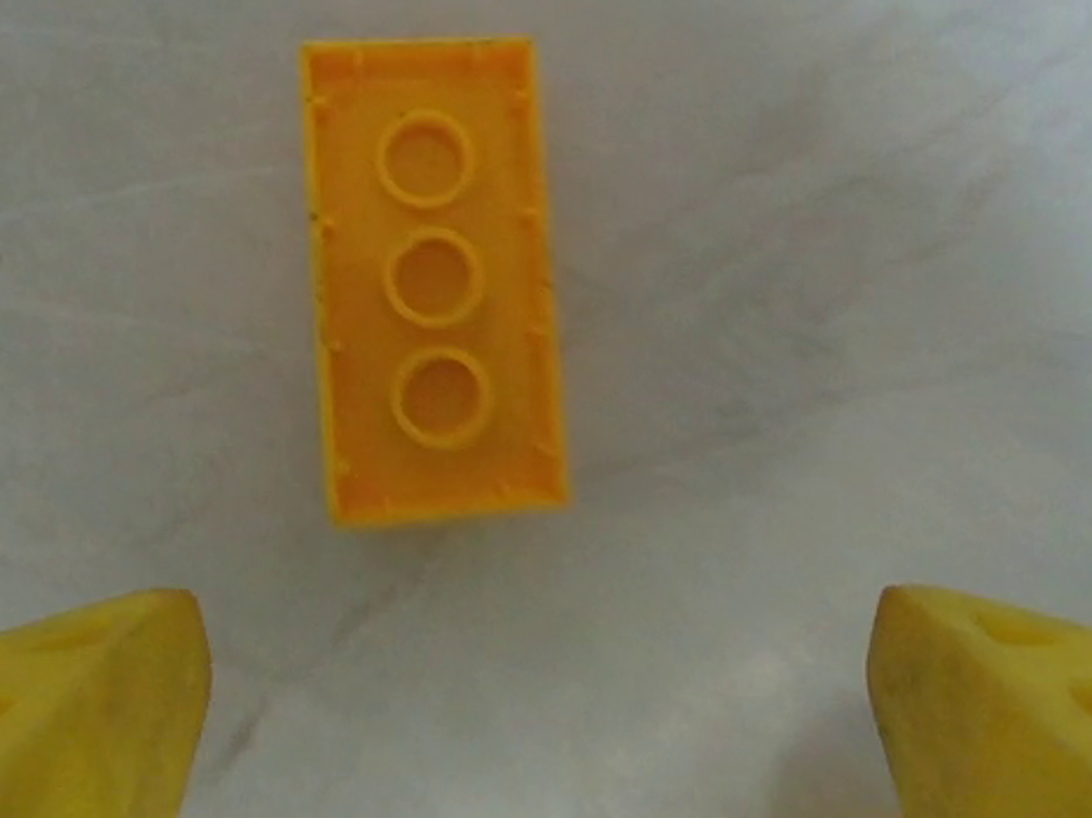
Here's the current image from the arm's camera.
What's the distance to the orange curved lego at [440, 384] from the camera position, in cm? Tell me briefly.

The depth of the orange curved lego at [440, 384] is 12.4cm.

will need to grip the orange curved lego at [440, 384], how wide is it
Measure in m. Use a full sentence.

The real-world width of the orange curved lego at [440, 384] is close to 0.031m.

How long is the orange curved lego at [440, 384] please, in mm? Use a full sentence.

In the real world, the longest dimension of the orange curved lego at [440, 384] is about 63mm.

